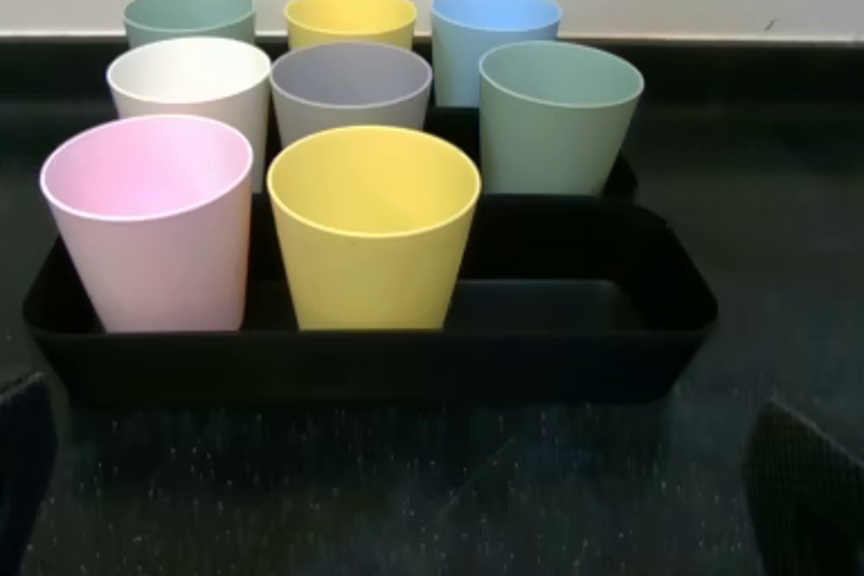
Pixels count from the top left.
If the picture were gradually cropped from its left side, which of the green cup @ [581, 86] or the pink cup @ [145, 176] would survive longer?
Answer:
the green cup
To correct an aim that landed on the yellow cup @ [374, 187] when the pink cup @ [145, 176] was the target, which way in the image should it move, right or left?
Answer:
left
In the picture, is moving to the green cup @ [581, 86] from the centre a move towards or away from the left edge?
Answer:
away from
